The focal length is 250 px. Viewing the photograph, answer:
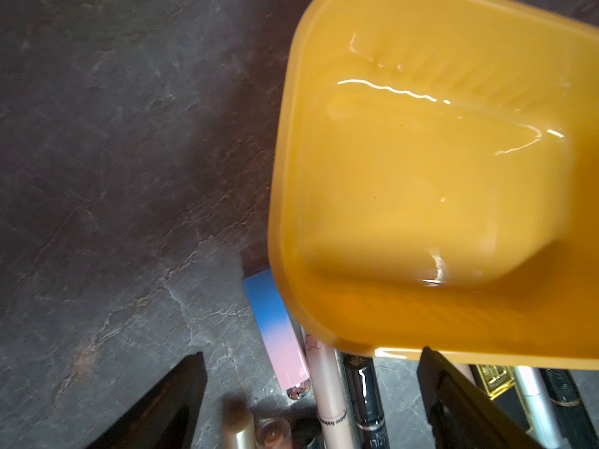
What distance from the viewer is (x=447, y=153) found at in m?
0.180

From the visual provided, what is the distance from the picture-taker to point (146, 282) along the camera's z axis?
165mm

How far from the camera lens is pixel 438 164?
180 mm

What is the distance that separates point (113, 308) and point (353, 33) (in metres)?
0.207

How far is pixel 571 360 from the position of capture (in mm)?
122

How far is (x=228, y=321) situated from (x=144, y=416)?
0.342 feet

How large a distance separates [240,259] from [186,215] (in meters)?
0.043

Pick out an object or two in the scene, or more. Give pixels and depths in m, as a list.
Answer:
- pink-to-blue tube (276, 330): 0.155 m

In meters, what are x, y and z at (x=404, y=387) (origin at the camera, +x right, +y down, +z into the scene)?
(0.079, 0.114, 0.185)

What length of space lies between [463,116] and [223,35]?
0.173 metres

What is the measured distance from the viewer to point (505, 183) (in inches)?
7.33

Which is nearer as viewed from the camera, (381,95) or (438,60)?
(438,60)

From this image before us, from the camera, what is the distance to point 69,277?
161 mm

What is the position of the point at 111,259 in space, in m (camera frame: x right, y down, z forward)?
(-0.116, 0.020, 0.163)

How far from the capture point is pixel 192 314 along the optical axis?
0.168m

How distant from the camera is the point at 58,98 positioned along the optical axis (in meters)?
0.159

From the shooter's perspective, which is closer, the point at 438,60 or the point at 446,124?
the point at 438,60
